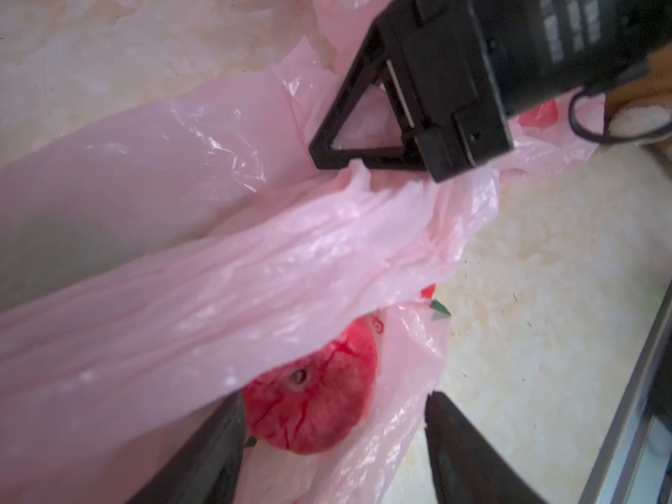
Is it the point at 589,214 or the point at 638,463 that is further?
the point at 589,214

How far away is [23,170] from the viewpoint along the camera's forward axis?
17.9cm

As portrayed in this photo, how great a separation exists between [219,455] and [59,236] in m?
0.180

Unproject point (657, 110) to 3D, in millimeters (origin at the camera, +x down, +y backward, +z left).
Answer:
(-133, -286, -322)

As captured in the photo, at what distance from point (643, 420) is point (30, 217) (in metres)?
0.460

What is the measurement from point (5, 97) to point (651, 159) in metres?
0.646

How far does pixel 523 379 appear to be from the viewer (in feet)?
0.708

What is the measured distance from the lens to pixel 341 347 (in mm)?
130

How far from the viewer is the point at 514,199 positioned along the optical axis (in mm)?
279

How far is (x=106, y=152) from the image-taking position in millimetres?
194

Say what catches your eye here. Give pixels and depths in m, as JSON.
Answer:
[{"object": "red apple", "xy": [310, 401], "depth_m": 0.124}]

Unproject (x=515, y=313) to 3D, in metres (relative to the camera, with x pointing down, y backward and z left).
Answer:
(0.047, -0.234, -0.146)

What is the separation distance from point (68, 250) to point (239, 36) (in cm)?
22.4

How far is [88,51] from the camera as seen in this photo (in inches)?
8.66

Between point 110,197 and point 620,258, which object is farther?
point 620,258

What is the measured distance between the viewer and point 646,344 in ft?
0.839

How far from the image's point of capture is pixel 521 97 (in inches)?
4.20

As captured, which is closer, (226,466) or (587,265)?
(226,466)
